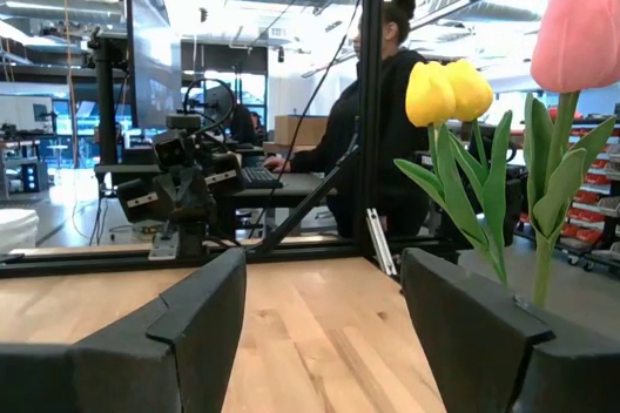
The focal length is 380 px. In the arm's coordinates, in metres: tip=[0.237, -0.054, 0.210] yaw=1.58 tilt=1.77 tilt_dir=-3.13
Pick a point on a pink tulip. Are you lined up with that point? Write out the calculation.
Pink tulip: pixel (597, 21)
Spot straight below the gripper: below the picture
Gap right in the picture: about 0.115 m
Gap up in the picture: about 0.059 m
Picture right, in the arm's axes = (cos(yaw), sin(yaw)) = (cos(1.58), sin(1.58)) = (-0.009, 1.000)
Picture up, in the arm's axes = (-sin(yaw), cos(yaw)) = (-1.000, -0.009)
Move = gap right * picture right + gap up * picture up = 0.115 * (-0.009, 1.000) + 0.059 * (-1.000, -0.009) = (-0.060, 0.114) m
Goal = tip + move = (0.237, -0.054) + (-0.060, 0.114) = (0.177, 0.060) m
Distance to move = sqrt((-0.060)^2 + 0.114^2) = 0.129 m
Lined up (within 0.02 m)? 0.129 >= 0.02, so no
